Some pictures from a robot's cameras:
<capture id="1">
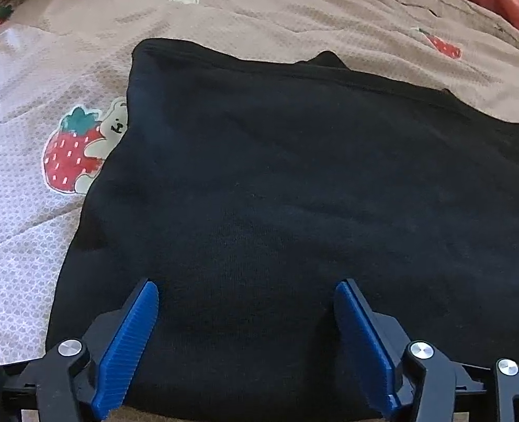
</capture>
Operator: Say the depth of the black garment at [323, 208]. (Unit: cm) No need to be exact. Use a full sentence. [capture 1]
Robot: The black garment at [323, 208] has a depth from the camera of 15 cm.
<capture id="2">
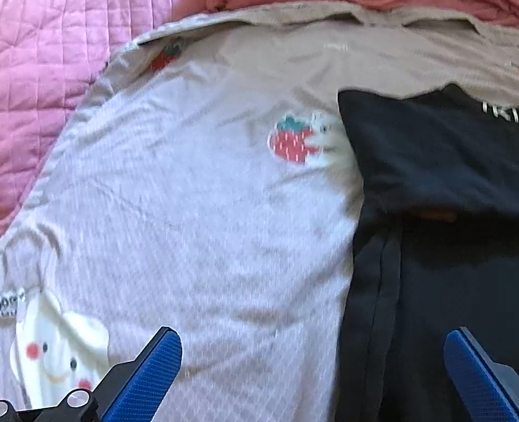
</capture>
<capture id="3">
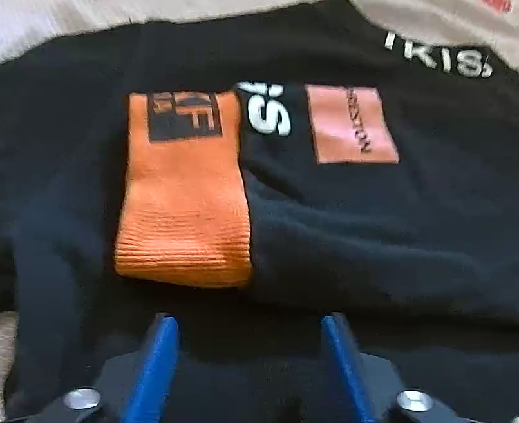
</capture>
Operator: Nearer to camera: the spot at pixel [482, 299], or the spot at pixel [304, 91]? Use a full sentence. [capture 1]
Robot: When the spot at pixel [482, 299] and the spot at pixel [304, 91] are compared by distance to the camera, the closer is the spot at pixel [482, 299].
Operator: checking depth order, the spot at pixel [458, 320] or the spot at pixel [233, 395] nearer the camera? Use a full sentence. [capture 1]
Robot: In the comparison between the spot at pixel [458, 320] and the spot at pixel [233, 395], the closer to the camera is the spot at pixel [233, 395].
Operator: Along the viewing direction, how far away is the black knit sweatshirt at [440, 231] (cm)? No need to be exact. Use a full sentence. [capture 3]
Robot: The image puts the black knit sweatshirt at [440, 231] at a depth of 17 cm.
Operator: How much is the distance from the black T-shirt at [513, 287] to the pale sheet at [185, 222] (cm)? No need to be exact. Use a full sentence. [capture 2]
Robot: The actual distance between the black T-shirt at [513, 287] and the pale sheet at [185, 222] is close to 25 cm.
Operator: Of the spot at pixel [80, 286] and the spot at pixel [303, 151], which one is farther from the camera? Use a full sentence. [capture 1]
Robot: For the spot at pixel [303, 151] versus the spot at pixel [80, 286], the deeper object is the spot at pixel [303, 151].
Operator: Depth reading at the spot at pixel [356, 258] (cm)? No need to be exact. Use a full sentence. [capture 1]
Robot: Looking through the camera, the spot at pixel [356, 258] is about 13 cm away.
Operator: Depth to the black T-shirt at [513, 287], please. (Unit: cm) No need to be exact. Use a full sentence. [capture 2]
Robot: The distance between the camera and the black T-shirt at [513, 287] comes out to 16 cm.
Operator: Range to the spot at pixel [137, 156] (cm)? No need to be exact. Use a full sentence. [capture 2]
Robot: In camera coordinates, the spot at pixel [137, 156] has a depth of 32 cm.
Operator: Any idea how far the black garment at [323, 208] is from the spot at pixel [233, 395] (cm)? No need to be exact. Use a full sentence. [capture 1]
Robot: The black garment at [323, 208] and the spot at pixel [233, 395] are 9 cm apart.
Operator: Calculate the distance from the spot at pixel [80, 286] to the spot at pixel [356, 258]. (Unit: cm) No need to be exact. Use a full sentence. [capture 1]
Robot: The segment joining the spot at pixel [80, 286] and the spot at pixel [356, 258] has a length of 12 cm.
